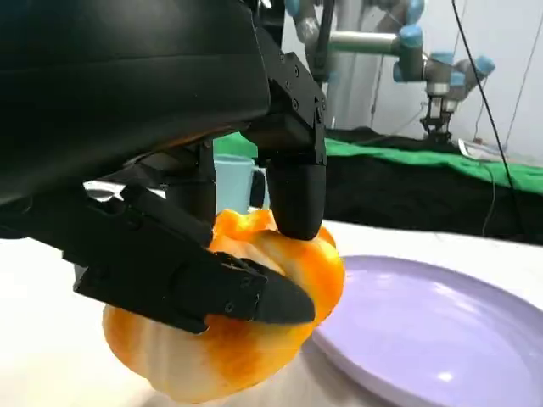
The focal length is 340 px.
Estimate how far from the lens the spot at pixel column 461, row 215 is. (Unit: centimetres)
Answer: 77.1
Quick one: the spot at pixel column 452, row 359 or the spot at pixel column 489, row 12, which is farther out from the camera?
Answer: spot at pixel column 489, row 12
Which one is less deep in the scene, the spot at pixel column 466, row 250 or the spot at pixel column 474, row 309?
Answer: spot at pixel column 474, row 309
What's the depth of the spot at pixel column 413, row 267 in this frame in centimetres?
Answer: 33.8
